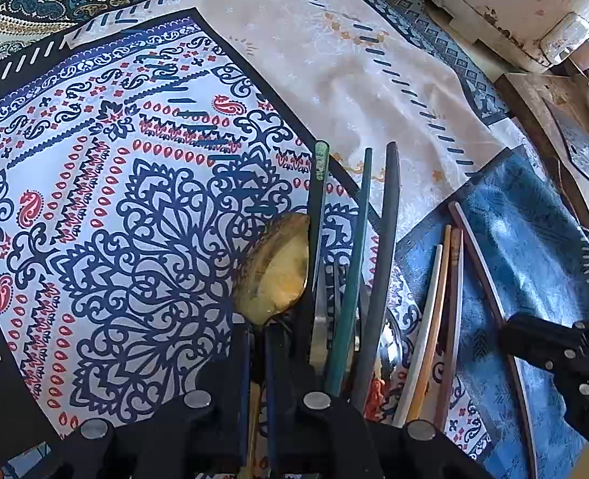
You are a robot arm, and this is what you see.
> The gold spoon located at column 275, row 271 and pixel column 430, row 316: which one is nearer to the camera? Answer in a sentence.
Of the gold spoon located at column 275, row 271 and pixel column 430, row 316, the lower depth value goes to the gold spoon located at column 275, row 271.
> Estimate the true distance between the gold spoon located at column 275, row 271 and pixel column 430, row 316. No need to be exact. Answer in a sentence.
As the crow flies, the gold spoon located at column 275, row 271 to pixel column 430, row 316 is 3 inches.
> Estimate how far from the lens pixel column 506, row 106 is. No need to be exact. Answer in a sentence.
The distance between the lens and pixel column 506, row 106 is 10 inches.
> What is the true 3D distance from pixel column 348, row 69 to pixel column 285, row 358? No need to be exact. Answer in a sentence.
The estimated distance from pixel column 285, row 358 to pixel column 348, row 69 is 7 inches.
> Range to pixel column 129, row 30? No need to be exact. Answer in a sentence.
The estimated depth of pixel column 129, row 30 from the camera is 6 inches.
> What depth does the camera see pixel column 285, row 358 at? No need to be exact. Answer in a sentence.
Pixel column 285, row 358 has a depth from the camera of 4 inches.
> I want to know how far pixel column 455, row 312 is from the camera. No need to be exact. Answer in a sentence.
Along the camera's viewing axis, pixel column 455, row 312 is 6 inches out.
